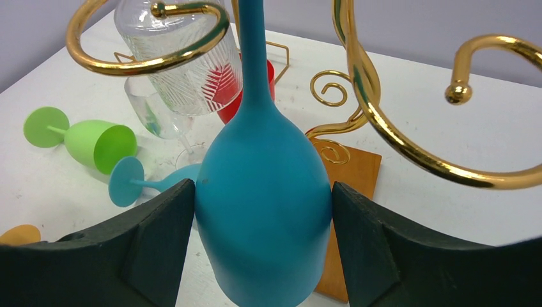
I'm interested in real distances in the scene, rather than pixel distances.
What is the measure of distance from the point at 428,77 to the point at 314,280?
20.61 inches

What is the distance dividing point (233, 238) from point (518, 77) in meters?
0.635

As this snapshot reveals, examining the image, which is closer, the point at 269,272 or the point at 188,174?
the point at 269,272

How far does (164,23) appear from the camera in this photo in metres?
0.154

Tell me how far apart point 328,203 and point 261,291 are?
0.051 m

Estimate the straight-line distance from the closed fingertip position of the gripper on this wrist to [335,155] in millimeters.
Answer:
286

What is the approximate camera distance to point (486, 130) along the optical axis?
0.450 metres

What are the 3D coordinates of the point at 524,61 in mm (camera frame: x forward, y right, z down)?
(482, 449, -161)

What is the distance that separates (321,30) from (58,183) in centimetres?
59.5

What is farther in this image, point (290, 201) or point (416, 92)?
point (416, 92)

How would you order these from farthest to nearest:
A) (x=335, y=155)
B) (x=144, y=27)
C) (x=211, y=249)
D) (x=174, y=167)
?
1. (x=174, y=167)
2. (x=335, y=155)
3. (x=144, y=27)
4. (x=211, y=249)

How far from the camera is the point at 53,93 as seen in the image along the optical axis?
604 mm

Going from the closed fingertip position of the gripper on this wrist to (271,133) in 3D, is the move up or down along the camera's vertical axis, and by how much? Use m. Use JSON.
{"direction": "up", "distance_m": 0.026}

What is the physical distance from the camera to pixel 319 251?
0.131 metres

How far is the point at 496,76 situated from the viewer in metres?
0.519

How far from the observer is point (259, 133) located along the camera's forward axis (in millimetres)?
109

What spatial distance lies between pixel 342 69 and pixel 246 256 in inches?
20.40

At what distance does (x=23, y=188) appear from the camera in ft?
1.528

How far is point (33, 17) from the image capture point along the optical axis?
25.39 inches

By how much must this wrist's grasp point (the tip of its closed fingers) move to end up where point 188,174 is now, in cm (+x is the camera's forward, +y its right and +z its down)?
(21.9, -10.4, 1.0)

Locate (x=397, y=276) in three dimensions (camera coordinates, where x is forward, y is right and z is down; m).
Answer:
(0.075, 0.035, 0.034)

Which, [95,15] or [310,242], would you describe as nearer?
[310,242]

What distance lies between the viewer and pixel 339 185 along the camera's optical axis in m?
0.138

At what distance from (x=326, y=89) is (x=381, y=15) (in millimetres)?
186

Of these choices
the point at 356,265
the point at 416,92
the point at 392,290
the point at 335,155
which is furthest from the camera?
the point at 416,92

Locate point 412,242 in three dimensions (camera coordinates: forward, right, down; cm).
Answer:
(6.9, 3.6, 2.2)

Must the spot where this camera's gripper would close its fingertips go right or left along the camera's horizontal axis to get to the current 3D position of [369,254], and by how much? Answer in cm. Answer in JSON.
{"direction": "right", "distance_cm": 3.8}
